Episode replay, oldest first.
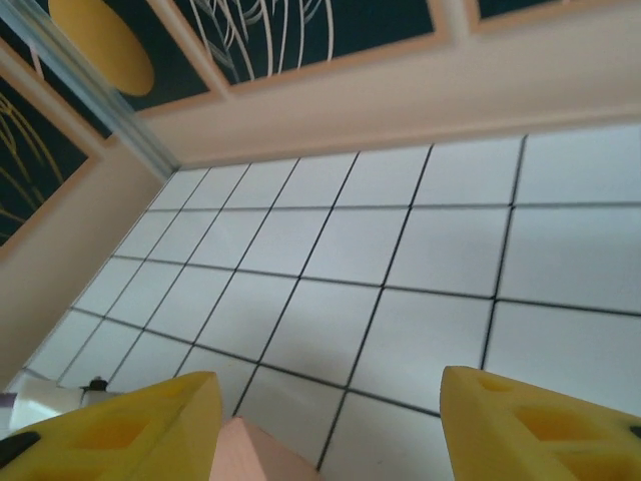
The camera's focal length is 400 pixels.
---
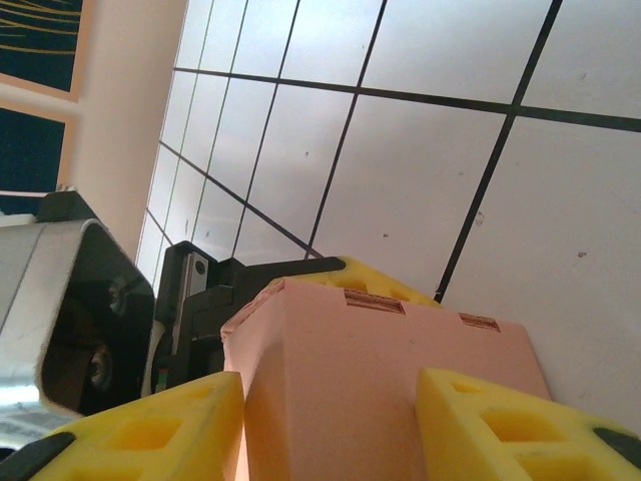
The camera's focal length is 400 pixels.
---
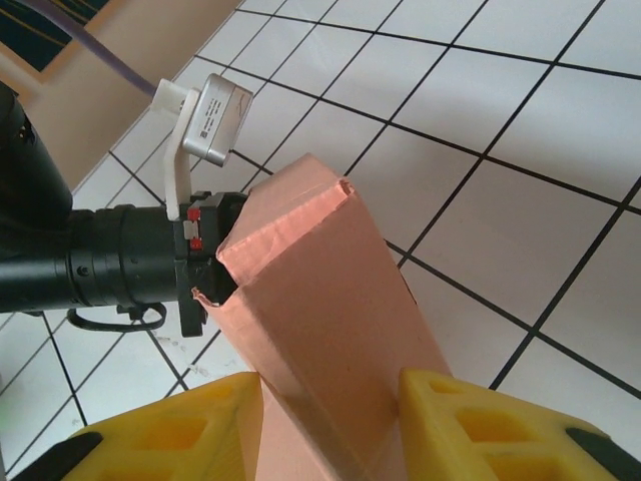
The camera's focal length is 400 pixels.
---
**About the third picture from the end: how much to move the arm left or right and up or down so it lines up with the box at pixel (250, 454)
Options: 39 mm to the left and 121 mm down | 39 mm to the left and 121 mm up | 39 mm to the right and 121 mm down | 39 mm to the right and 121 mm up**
39 mm to the left and 121 mm down

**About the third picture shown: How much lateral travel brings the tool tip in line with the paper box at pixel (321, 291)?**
2 mm to the left.

